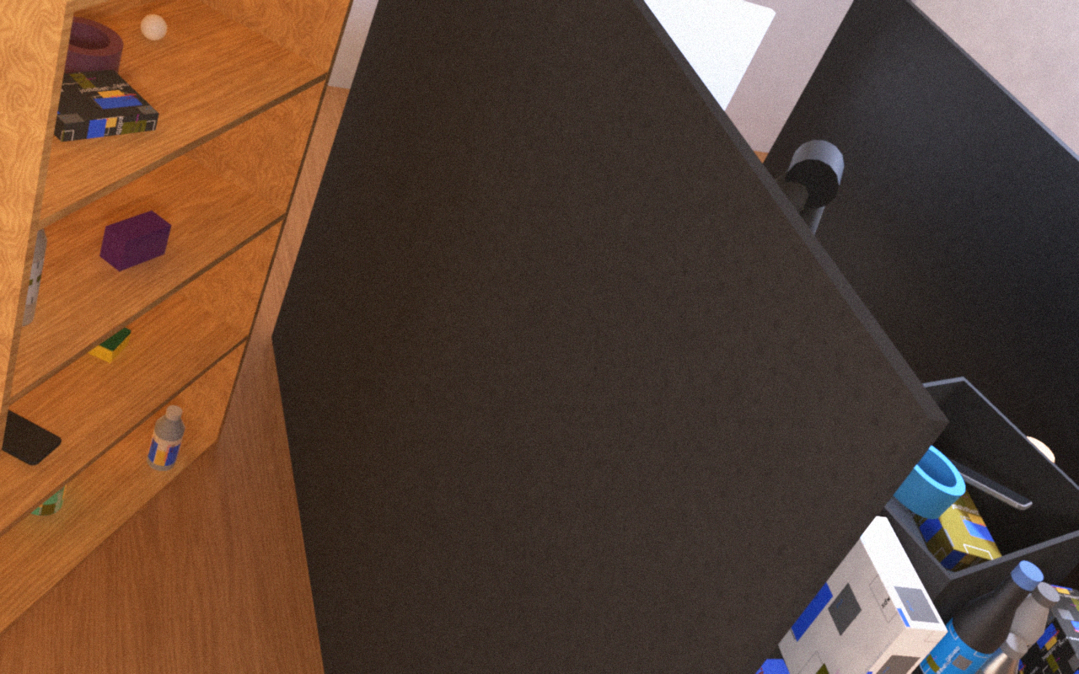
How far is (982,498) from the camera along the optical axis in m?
1.81

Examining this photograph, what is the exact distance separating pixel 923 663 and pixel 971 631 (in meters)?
0.09

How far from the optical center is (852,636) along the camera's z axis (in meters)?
1.34

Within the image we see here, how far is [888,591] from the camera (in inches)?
51.37

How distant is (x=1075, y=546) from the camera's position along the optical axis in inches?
64.00

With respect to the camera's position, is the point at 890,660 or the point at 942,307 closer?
the point at 890,660

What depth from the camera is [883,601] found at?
4.286ft

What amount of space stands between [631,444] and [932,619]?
0.37 m

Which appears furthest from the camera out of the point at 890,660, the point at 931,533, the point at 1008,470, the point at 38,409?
the point at 38,409

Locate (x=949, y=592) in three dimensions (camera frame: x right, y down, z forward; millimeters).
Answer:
(494, 308, 1447)

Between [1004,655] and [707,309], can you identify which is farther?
[1004,655]

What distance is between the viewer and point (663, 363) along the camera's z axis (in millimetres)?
1271

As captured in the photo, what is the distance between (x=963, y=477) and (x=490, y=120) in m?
0.85

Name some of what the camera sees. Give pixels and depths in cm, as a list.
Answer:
- bottle (980,625): 140.5 cm

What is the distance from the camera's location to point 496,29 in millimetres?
1809

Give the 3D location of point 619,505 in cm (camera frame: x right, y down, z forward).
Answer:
(8.8, 18.6, 132.1)

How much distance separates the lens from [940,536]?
1.59 meters

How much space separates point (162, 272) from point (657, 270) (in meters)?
0.98
